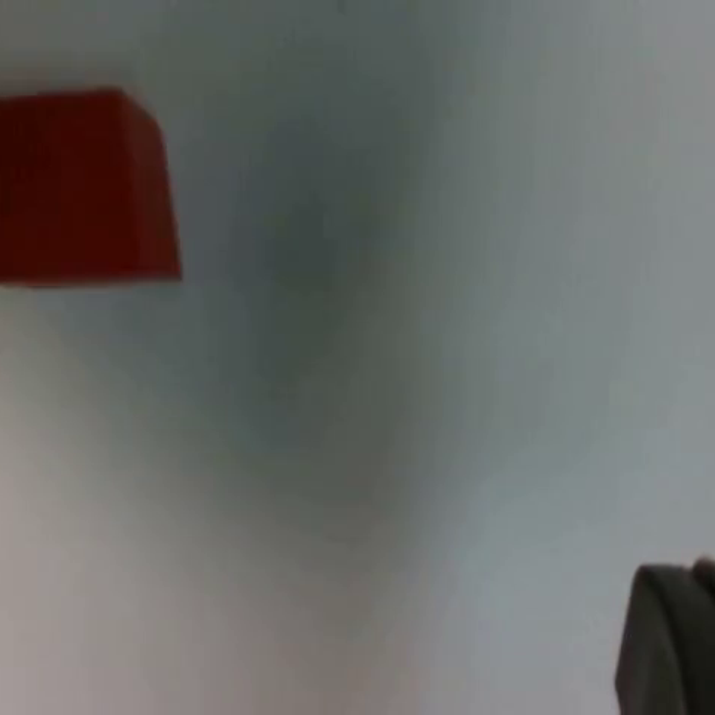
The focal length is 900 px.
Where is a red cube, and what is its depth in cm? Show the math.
Position in the image: (64, 172)
Edges: (55, 94), (74, 284)
Span in the image = sqrt((74 - 55)**2 + (284 - 94)**2) = 191 px
True span ~ 5.2 cm
Distance = focal length * true span / span in the image = 900 * 5.2 / 191 = 24.5 cm
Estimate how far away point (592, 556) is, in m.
0.30
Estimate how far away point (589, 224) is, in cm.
29.6
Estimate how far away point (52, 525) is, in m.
0.31
